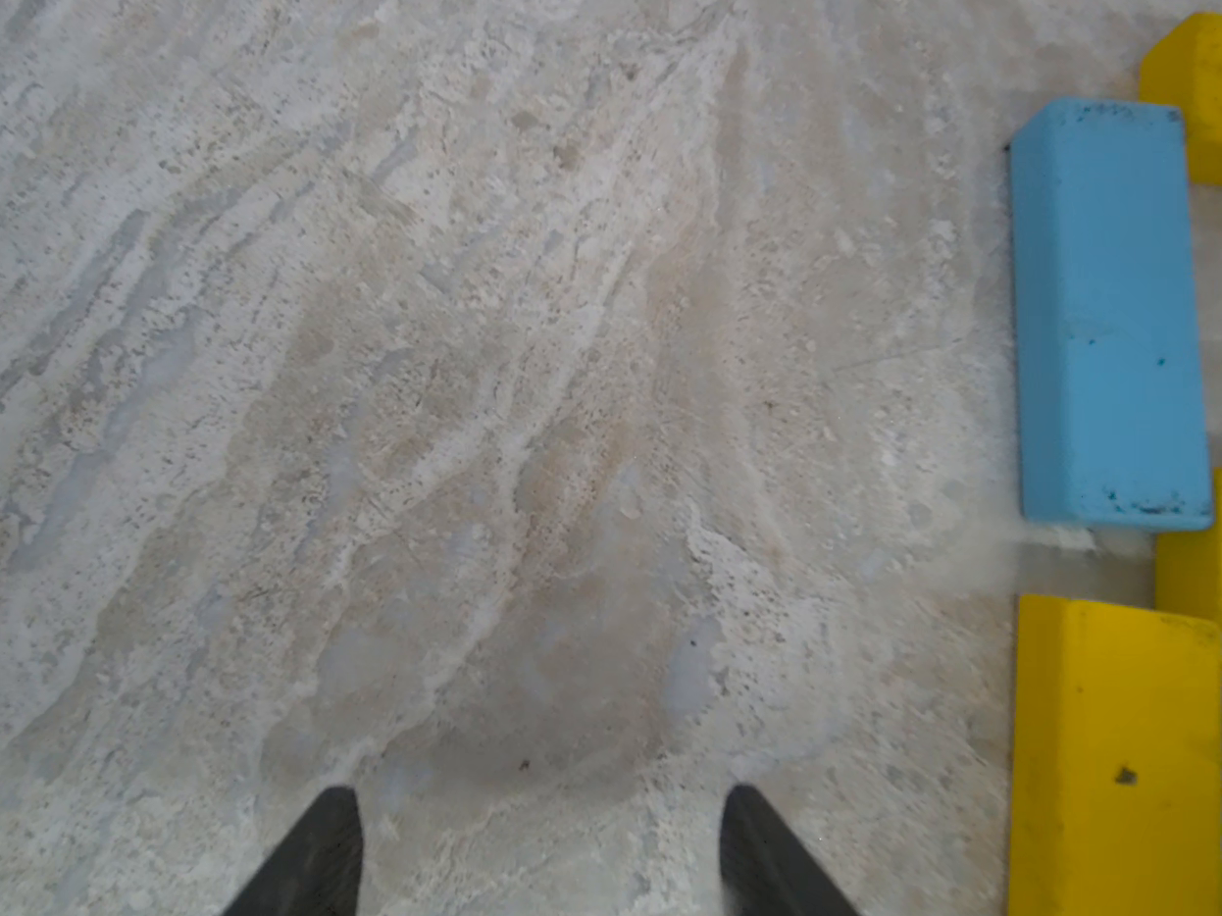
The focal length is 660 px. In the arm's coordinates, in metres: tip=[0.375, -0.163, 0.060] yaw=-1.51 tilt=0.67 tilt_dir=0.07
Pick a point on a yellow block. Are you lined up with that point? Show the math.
Yellow block: pixel (1114, 875)
Spot straight below the gripper: (546, 736)
Error right in the picture ≈ 0.106 m
Error up in the picture ≈ -0.020 m
Picture right, in the arm's axes = (cos(yaw), sin(yaw)) = (cos(-1.51), sin(-1.51)) = (0.061, -0.998)
Picture up, in the arm's axes = (-sin(yaw), cos(yaw)) = (0.998, 0.061)
Move = error right × picture right + error up × picture up = 0.106 × (0.061, -0.998) + (-0.020) × (0.998, 0.061) = (-0.013, -0.107) m
Goal = tip + move = (0.375, -0.163) + (-0.013, -0.107) = (0.362, -0.270) m
Length of the move = √((-0.013)² + (-0.107)²) = 0.108 m
Lined up (within 0.02 m)? 0.108 ≥ 0.02, so no
